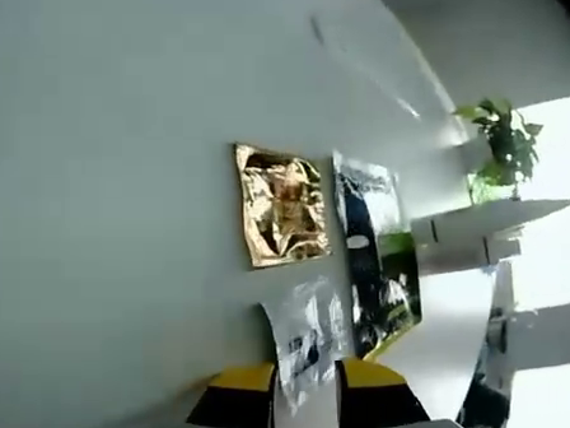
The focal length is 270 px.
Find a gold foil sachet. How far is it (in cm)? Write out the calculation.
Pixel: (278, 203)
Opposite edges: (276, 153), (289, 261)
Apparent size = sqrt((289 - 276)^2 + (261 - 153)^2) = 109 px
Physical size: about 6.0 cm
Depth = focal length * physical size / apparent size = 270 * 6.0 / 109 = 14.9 cm
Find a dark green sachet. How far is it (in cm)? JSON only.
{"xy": [375, 266], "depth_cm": 20.0}
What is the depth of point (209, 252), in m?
0.109
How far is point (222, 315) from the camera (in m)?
0.108
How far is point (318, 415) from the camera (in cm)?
13.8
